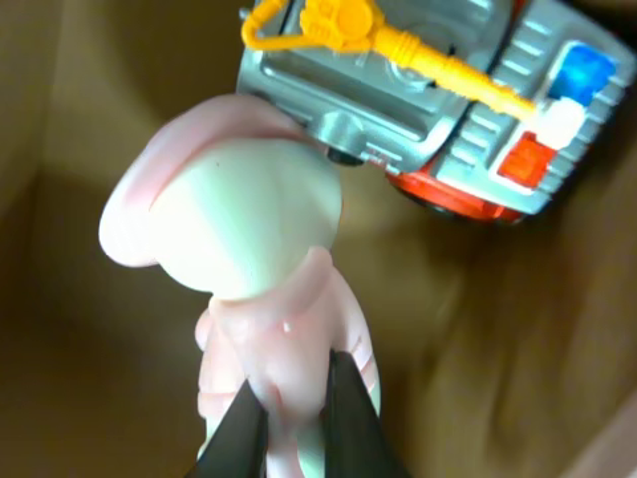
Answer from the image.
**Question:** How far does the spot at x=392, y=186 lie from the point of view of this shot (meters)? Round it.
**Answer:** 0.18m.

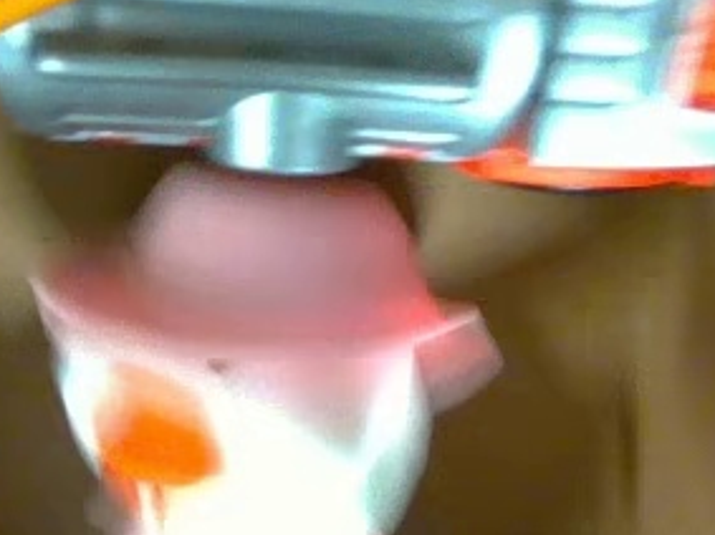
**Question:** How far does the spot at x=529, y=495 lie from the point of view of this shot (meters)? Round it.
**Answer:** 0.18m.

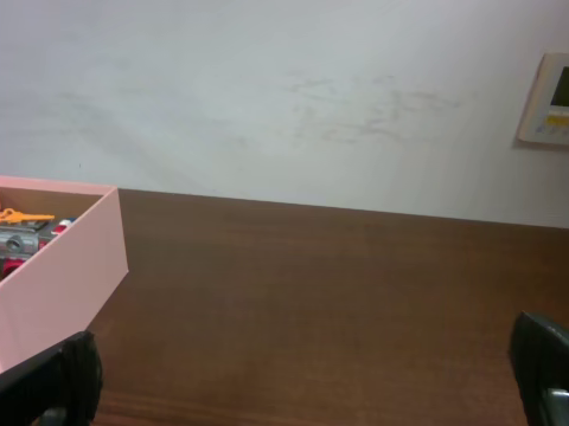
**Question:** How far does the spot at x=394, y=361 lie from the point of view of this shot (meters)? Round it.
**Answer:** 0.34m.

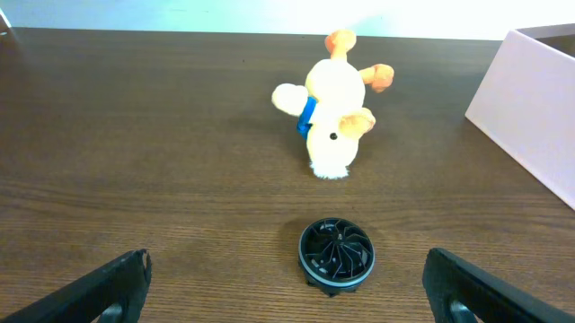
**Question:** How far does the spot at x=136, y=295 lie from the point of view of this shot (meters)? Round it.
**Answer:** 0.09m.

